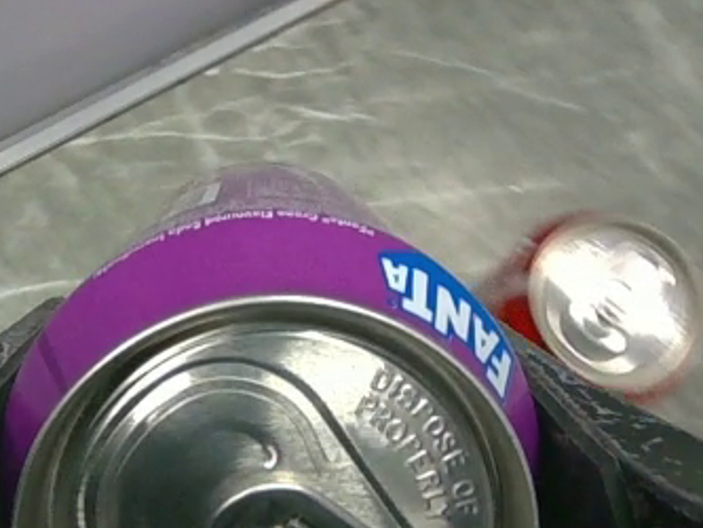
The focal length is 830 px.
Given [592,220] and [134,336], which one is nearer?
[134,336]

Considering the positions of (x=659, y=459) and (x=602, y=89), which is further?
(x=602, y=89)

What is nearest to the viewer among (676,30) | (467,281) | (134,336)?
(134,336)

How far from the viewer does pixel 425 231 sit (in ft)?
1.252

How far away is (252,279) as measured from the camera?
0.089 metres

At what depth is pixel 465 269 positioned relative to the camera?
0.379 meters

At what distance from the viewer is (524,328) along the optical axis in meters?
0.265

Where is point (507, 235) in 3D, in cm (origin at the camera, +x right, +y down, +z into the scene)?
(7.1, -1.3, 38.4)

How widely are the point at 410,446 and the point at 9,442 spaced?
42 mm

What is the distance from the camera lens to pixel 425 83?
398 mm

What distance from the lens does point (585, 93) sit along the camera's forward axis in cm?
40.3

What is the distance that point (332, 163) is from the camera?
0.385m

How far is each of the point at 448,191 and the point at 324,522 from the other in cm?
31.0

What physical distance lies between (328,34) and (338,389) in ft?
1.105

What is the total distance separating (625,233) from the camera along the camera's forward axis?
266mm

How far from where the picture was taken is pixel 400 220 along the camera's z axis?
0.382m

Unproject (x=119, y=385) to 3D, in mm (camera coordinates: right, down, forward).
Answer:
(-24, 13, 86)

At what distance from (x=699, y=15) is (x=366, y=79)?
17.0cm

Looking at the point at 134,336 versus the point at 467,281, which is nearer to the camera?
the point at 134,336

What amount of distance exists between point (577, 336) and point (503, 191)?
141 mm

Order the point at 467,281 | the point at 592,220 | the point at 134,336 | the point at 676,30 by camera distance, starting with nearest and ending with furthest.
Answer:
the point at 134,336 < the point at 592,220 < the point at 467,281 < the point at 676,30

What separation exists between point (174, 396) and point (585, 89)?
357 millimetres

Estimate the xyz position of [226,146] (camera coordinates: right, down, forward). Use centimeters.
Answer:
(-5.9, -5.5, 38.4)
